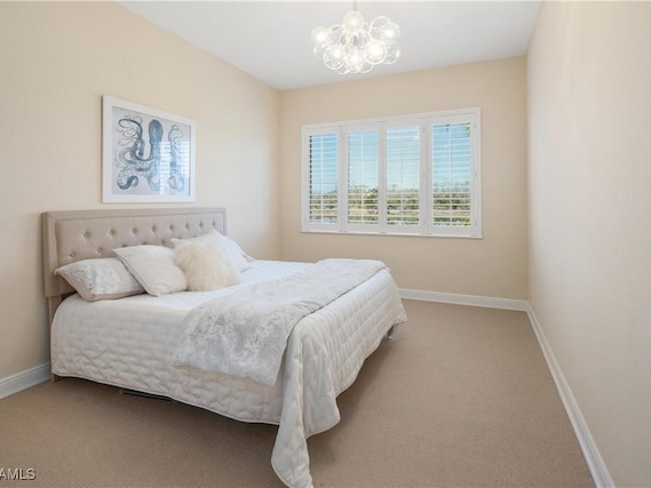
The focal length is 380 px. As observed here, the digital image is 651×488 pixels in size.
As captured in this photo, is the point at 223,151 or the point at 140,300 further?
the point at 223,151

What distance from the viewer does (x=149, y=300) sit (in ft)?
7.53

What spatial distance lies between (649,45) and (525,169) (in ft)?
10.3

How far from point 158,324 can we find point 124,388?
0.52m

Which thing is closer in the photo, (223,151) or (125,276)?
(125,276)

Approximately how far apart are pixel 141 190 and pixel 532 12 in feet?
11.7

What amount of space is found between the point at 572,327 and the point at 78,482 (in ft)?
8.09

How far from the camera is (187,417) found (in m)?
2.05

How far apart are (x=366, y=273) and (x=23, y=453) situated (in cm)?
218

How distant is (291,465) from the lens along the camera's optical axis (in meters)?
1.50

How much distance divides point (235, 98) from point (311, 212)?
5.59ft

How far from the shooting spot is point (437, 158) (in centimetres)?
439

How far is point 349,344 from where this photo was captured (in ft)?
6.85

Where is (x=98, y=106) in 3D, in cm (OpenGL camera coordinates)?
(-168, 102, -279)

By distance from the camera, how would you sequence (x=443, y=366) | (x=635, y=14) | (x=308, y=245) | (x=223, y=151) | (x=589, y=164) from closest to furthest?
(x=635, y=14) → (x=589, y=164) → (x=443, y=366) → (x=223, y=151) → (x=308, y=245)

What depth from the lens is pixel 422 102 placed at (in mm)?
4418

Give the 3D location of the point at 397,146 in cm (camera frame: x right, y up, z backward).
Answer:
(87, 118, -458)

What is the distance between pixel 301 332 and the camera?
1.73m

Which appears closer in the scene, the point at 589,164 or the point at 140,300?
the point at 589,164

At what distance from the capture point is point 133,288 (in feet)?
8.14

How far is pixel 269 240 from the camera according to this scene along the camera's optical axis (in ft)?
16.7

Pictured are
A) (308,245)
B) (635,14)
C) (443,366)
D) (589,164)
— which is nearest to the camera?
(635,14)

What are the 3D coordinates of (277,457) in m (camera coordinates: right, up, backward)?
(-0.19, -0.86, -1.52)
